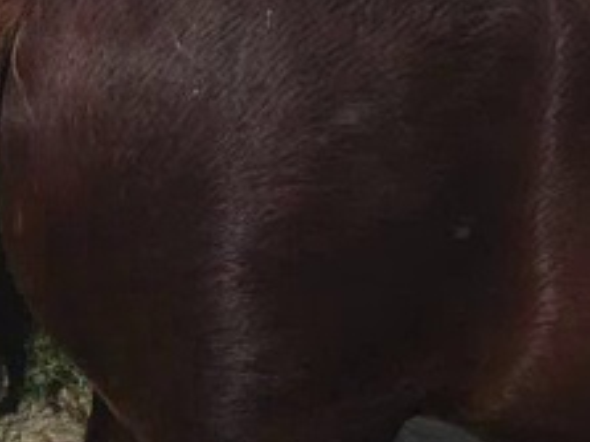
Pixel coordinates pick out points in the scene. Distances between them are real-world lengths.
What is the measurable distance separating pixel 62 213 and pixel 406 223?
380 mm

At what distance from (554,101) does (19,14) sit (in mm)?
605

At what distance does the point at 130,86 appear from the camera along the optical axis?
5.73 ft

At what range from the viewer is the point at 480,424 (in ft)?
6.82

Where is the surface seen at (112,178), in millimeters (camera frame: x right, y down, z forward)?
(-197, -46, 1770)

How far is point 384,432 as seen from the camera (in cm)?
199

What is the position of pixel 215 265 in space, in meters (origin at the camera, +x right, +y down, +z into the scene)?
(-0.09, 0.05, 1.78)

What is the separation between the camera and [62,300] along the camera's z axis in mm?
1903

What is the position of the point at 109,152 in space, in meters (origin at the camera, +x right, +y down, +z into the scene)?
(-0.20, -0.07, 1.76)

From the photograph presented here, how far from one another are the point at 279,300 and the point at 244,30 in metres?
0.29

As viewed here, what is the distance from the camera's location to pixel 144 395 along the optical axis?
1.91 m

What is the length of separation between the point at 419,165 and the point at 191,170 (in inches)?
9.8

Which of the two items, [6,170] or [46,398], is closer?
[6,170]

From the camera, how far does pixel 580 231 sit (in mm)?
1923

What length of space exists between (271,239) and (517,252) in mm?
321

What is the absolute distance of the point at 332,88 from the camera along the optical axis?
1.75 m

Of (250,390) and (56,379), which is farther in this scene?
(56,379)

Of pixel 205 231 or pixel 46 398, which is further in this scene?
pixel 46 398

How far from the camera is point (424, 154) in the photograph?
1.80m

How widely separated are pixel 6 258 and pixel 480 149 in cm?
60

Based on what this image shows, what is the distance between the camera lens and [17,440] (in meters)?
3.17
